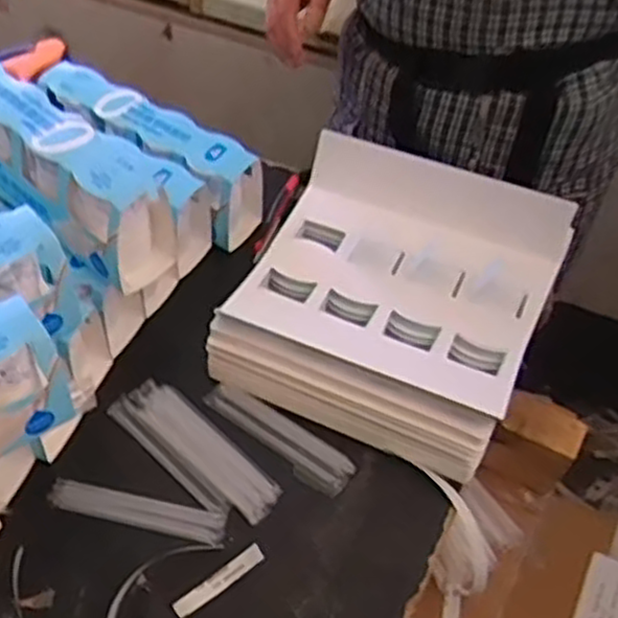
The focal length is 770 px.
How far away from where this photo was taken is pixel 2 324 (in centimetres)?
52.4

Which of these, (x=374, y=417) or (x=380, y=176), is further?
(x=380, y=176)

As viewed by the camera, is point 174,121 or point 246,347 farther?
point 174,121

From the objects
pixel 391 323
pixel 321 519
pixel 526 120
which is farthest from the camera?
pixel 526 120

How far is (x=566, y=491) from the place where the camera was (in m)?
1.563

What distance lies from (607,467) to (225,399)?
1.177 metres

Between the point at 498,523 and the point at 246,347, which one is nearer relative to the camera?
the point at 246,347

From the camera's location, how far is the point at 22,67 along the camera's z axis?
3.125 feet

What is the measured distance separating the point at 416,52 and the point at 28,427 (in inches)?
21.87

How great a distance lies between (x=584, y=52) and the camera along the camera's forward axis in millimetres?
847

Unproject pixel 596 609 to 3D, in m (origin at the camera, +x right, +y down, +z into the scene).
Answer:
(0.390, 0.408, 1.039)

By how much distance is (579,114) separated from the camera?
33.80 inches

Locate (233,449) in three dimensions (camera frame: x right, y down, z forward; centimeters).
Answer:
(-6.8, 12.7, 68.5)

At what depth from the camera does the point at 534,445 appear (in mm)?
800

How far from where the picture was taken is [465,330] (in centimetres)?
75.3

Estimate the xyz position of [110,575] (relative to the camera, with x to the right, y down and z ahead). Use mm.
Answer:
(-163, 219, 600)

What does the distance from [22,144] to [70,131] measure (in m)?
0.045

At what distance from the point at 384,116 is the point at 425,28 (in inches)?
4.22

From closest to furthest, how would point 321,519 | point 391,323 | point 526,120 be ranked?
1. point 321,519
2. point 391,323
3. point 526,120

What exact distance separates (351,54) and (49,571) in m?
0.662

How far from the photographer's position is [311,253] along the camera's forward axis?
0.808 metres

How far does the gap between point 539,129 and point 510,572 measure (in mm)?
458

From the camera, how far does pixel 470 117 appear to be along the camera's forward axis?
0.867 m
